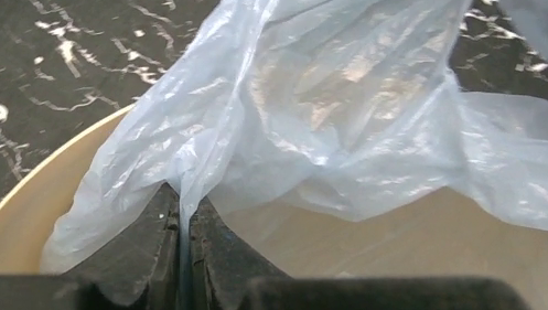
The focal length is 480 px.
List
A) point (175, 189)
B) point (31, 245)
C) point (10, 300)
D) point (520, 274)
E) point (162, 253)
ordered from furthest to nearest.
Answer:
point (520, 274)
point (31, 245)
point (175, 189)
point (162, 253)
point (10, 300)

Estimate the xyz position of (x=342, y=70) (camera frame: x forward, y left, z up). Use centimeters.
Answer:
(13.3, -1.8, 2.3)

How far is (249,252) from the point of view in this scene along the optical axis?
3.61 inches

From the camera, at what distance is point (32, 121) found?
1.223ft

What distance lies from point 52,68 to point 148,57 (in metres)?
0.08

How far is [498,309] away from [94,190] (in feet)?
0.40

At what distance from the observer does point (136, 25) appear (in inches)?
15.78

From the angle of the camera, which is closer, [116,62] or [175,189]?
[175,189]

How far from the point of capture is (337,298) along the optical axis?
0.114ft

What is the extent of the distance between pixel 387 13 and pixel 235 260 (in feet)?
0.27

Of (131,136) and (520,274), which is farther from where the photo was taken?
(520,274)

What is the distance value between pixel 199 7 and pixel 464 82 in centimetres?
23.8

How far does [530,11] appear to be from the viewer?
12.7 centimetres

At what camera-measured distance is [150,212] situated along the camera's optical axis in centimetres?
11.3

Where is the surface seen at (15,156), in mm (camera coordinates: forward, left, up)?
(366, 213, -1)

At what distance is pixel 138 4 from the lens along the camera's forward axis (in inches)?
15.91

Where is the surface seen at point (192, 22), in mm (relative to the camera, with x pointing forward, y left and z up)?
(409, 72, 116)

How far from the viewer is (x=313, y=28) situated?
13.0 centimetres

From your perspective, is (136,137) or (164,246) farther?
(136,137)

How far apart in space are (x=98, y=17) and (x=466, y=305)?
1.375ft

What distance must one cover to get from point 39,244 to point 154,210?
6.4 cm

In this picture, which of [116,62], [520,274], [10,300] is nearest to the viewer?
[10,300]

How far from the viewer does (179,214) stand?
0.377ft
